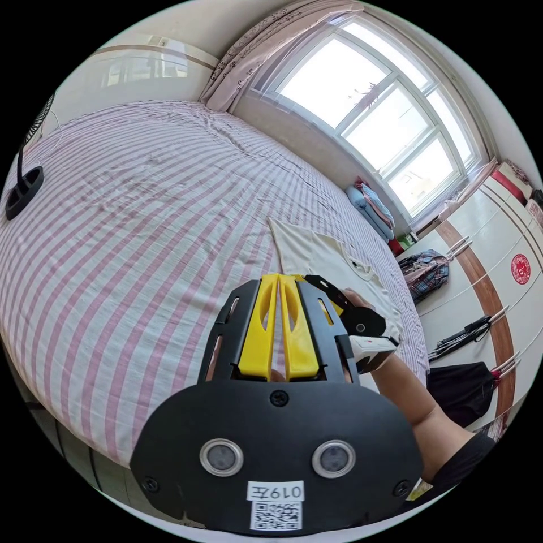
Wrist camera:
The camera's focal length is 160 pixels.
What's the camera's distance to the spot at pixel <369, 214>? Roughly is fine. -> 150cm or so.
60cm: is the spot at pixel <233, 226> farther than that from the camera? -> no
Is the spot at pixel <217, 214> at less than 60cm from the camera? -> yes
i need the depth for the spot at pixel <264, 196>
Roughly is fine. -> 56cm or so.
